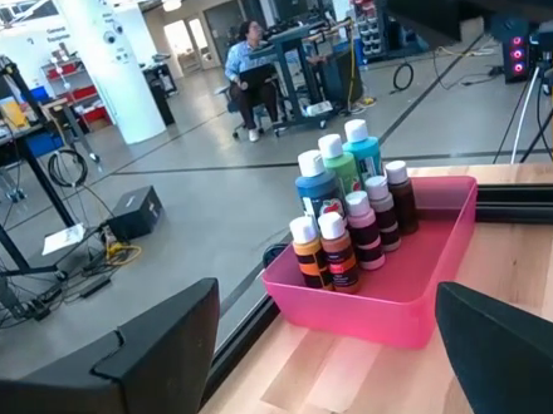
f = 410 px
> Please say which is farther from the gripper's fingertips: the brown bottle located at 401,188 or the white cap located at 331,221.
the brown bottle
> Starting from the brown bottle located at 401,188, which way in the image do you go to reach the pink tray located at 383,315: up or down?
down
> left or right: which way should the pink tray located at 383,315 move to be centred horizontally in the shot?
left
